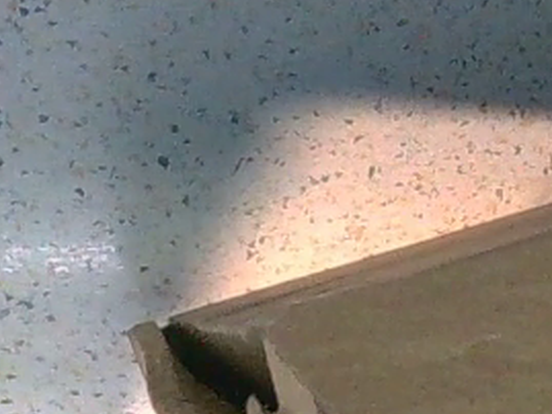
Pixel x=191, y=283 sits 289 millimeters from the camera.
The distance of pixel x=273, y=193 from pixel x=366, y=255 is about 46 millimeters.
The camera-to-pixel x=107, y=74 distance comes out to 250 millimeters.
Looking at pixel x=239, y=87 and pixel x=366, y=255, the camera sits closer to pixel x=239, y=87.
